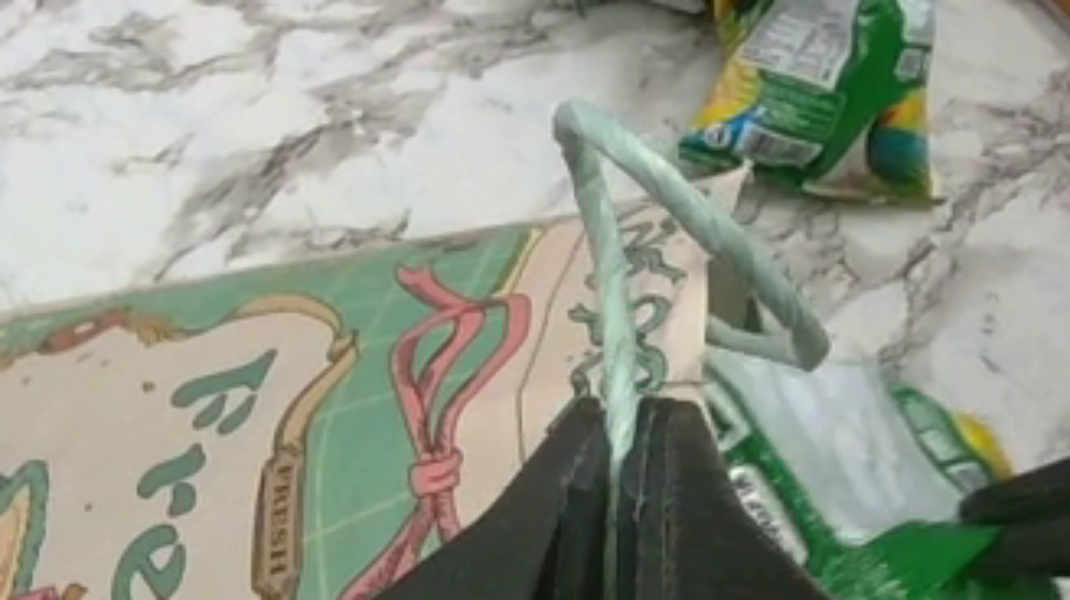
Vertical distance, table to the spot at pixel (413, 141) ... 0.0 centimeters.
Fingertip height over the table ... 29.8 centimeters.
